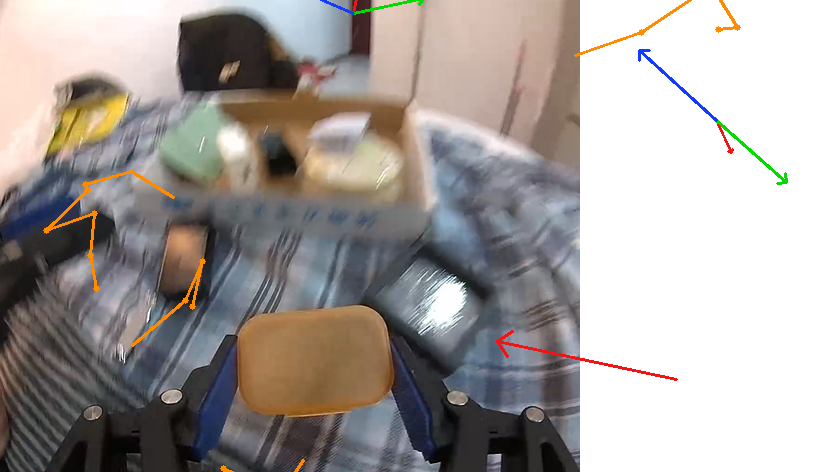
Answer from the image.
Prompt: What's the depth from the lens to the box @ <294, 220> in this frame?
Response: About 201 mm

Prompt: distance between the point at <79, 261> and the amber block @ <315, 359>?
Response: About 247 mm

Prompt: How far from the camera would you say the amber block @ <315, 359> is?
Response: About 97 mm

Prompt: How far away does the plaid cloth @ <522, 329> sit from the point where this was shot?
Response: About 137 mm

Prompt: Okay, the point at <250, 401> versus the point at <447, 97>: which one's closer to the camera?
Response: The point at <250, 401>

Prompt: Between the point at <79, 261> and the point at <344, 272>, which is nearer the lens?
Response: The point at <344, 272>

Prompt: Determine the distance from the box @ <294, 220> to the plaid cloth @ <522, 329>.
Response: About 180 mm

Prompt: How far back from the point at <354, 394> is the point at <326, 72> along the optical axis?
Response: About 2658 mm

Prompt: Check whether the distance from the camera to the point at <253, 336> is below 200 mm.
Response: Yes

